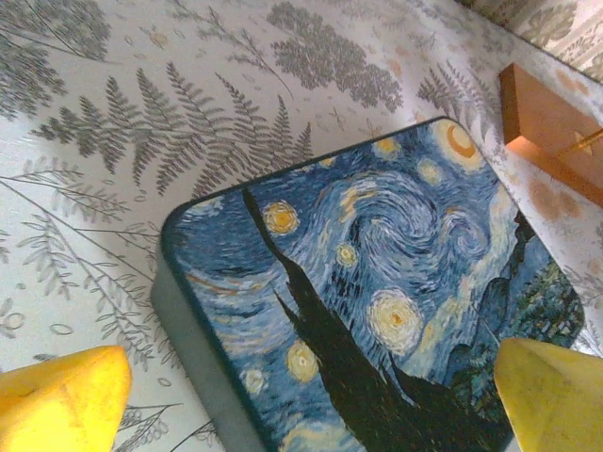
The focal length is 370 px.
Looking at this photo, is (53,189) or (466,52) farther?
(466,52)

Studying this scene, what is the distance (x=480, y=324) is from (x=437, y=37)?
0.352 meters

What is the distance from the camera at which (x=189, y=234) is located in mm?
113

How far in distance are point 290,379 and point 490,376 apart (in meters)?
0.084

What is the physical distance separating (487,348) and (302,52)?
0.245 meters

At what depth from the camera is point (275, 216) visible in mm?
128

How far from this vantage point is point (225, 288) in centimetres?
11.1

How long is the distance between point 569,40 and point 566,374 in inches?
24.67

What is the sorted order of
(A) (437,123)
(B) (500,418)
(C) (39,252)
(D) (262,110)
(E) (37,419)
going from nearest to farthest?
(E) (37,419), (B) (500,418), (C) (39,252), (A) (437,123), (D) (262,110)

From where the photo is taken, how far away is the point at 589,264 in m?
0.348

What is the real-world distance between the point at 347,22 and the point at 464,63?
15.1 cm

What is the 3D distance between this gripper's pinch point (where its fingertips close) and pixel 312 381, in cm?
2.2

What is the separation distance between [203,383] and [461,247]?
0.124 metres

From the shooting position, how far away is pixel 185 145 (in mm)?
209

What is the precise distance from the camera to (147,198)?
7.38 inches

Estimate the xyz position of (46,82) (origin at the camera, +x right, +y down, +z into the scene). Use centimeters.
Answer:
(-13.4, -7.5, 18.8)

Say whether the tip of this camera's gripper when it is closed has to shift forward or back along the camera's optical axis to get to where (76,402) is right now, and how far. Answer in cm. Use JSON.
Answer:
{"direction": "back", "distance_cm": 1.9}

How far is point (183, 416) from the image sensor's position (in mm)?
157

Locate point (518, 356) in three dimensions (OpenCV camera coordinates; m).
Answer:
(0.049, 0.030, 0.084)

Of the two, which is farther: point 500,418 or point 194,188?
point 194,188

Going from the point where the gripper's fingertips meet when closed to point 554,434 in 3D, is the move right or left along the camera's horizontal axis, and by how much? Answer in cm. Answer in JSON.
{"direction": "right", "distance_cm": 4.8}

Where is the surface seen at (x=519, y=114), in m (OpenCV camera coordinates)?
(0.218, -0.114, 0.368)

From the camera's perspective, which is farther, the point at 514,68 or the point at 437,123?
the point at 514,68

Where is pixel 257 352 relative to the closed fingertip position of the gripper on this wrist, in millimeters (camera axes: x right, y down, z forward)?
(-16, 3, 14)

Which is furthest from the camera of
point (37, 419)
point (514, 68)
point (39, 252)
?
point (514, 68)

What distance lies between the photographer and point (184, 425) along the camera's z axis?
0.156 m

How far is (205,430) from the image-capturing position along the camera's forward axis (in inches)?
6.23
